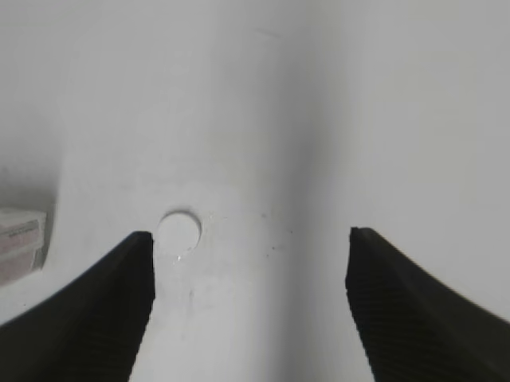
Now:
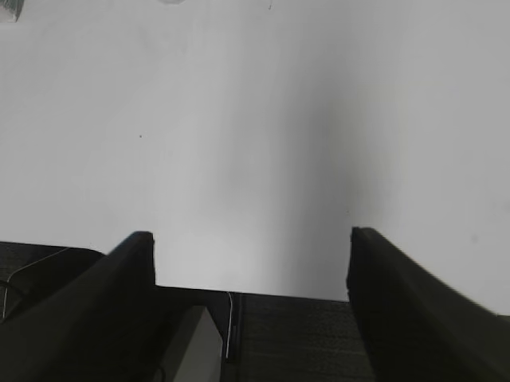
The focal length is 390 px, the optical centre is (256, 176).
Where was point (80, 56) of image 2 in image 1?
hidden
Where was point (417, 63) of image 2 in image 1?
hidden
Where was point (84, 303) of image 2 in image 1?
on the gripper
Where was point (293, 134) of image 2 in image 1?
[279, 367]
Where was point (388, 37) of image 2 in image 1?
hidden
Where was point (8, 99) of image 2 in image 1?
hidden
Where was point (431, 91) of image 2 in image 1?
hidden
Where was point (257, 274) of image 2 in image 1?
out of view
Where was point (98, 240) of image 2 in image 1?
out of view
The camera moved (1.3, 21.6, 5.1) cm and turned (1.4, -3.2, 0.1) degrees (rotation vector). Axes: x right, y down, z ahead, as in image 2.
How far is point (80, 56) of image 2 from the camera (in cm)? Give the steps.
Same point in image 1: hidden, so can't triangulate
Depth ~ 30.7 cm
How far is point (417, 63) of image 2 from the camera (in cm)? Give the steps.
Same point in image 1: hidden, so can't triangulate
Depth ~ 30.3 cm
